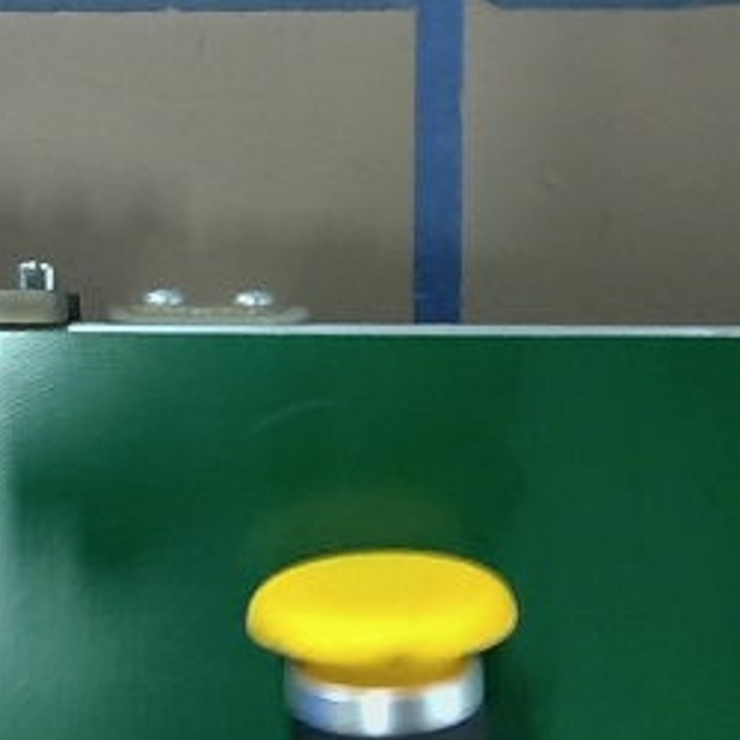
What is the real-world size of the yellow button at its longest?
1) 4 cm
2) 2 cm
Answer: 1
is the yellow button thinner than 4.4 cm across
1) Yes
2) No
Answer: 1
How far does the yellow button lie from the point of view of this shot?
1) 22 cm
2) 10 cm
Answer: 1
